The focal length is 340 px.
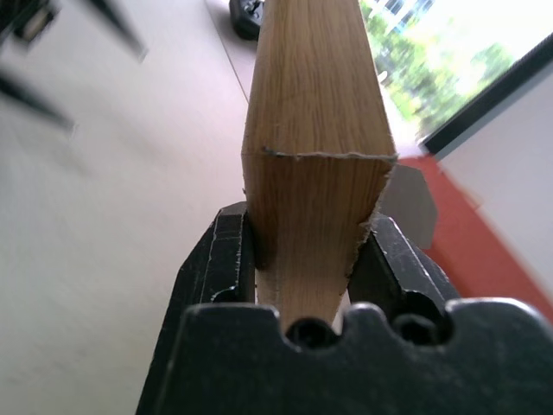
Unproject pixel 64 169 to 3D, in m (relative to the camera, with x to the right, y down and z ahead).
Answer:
(-0.130, -0.023, 0.211)

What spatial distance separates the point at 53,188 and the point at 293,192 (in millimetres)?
189

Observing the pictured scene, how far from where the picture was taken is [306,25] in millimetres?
91

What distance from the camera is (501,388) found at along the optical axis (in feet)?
0.15

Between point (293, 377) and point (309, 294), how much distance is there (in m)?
0.05

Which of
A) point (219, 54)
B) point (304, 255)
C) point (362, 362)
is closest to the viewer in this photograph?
point (362, 362)

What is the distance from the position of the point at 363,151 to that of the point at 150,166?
0.22 meters

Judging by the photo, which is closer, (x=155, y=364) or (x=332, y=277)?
(x=155, y=364)

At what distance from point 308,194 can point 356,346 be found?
0.095 feet

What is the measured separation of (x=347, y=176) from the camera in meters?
0.07

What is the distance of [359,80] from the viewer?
0.254ft

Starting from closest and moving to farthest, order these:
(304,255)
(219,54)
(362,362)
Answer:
(362,362) → (304,255) → (219,54)

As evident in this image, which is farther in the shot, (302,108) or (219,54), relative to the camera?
(219,54)

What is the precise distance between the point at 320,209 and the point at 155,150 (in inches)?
8.83

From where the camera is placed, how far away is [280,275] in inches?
3.57

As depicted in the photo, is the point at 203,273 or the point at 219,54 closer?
the point at 203,273

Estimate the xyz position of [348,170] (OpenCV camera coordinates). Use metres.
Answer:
(0.014, -0.007, 0.064)

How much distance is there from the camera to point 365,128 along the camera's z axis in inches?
2.63

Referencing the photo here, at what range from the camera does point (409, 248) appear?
76 mm

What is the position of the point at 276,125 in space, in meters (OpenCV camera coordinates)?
(0.001, -0.016, 0.068)

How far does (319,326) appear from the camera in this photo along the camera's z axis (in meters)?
0.06

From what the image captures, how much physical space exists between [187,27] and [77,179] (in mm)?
302

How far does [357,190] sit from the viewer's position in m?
0.07
